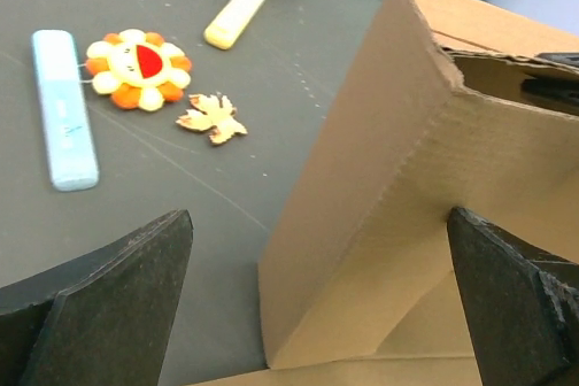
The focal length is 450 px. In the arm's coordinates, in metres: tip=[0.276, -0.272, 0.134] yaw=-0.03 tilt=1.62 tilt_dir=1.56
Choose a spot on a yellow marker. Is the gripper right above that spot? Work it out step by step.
Yellow marker: pixel (229, 24)
Going straight down, the gripper lands at: (239, 347)
Gap right in the image ≈ -0.046 m
Gap up in the image ≈ 0.247 m
Image right, in the arm's axes = (cos(yaw), sin(yaw)) = (cos(-0.03), sin(-0.03)) = (1.000, -0.030)
Image up, in the arm's axes = (-sin(yaw), cos(yaw)) = (0.030, 1.000)
Move = gap right × image right + gap up × image up = -0.046 × (1.000, -0.030) + 0.247 × (0.030, 1.000) = (-0.039, 0.248) m
New position = tip + move = (0.276, -0.272) + (-0.039, 0.248) = (0.237, -0.024) m
Length of the move = √((-0.039)² + 0.248²) = 0.251 m
Lined up (within 0.02 m)? 0.251 ≥ 0.02, so no
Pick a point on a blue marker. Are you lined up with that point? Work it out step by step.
Blue marker: pixel (68, 133)
Going straight down, the gripper lands at: (239, 347)
Gap right in the image ≈ -0.117 m
Gap up in the image ≈ 0.096 m
Image right, in the arm's axes = (cos(yaw), sin(yaw)) = (cos(-0.03), sin(-0.03)) = (1.000, -0.030)
Image up, in the arm's axes = (-sin(yaw), cos(yaw)) = (0.030, 1.000)
Move = gap right × image right + gap up × image up = -0.117 × (1.000, -0.030) + 0.096 × (0.030, 1.000) = (-0.114, 0.100) m
New position = tip + move = (0.276, -0.272) + (-0.114, 0.100) = (0.162, -0.172) m
Length of the move = √((-0.114)² + 0.100²) = 0.152 m
Lined up (within 0.02 m)? 0.152 ≥ 0.02, so no
